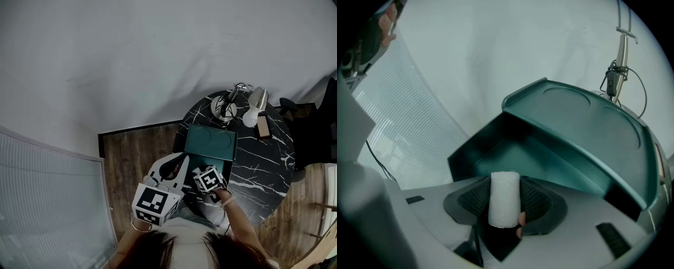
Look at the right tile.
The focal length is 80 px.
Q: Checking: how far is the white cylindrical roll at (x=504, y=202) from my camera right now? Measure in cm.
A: 7.6 cm
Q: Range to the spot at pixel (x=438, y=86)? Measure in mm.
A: 505 mm
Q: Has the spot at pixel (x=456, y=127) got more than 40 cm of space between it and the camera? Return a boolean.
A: True
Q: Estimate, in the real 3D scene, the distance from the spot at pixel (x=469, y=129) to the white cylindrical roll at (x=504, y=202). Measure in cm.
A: 94.9 cm
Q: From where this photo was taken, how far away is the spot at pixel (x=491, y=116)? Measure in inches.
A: 35.3 in
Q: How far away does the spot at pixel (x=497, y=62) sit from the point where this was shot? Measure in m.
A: 0.412 m
